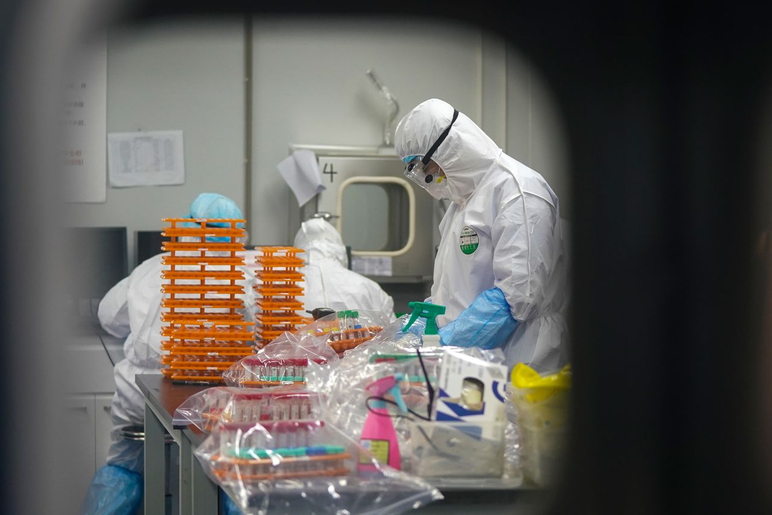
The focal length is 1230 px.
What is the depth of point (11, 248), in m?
1.795
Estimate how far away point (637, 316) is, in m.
2.014
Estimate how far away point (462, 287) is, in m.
4.146
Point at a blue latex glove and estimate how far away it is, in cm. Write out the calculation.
Pixel: (481, 323)
Edge pixels: (441, 343), (509, 308)
Apparent span = √((509 - 441)² + (343 - 308)²) = 76 px
True span ≈ 23.8 cm
Distance = focal length × true span / apparent span = 1230 × 23.8 / 76 = 385.2 cm
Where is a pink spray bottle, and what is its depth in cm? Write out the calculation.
Pixel: (381, 425)
Edge pixels: (376, 470), (388, 376)
Apparent span = √((388 - 376)² + (470 - 376)²) = 95 px
True span ≈ 19.4 cm
Distance = focal length × true span / apparent span = 1230 × 19.4 / 95 = 251.2 cm
